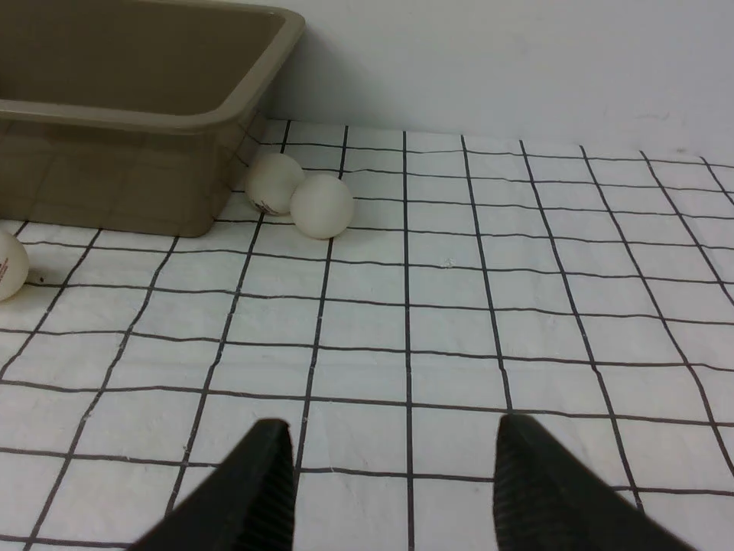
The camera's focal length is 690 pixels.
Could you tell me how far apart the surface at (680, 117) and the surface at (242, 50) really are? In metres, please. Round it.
0.35
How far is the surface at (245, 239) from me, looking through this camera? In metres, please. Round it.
0.45
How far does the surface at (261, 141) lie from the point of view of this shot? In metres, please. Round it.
0.57
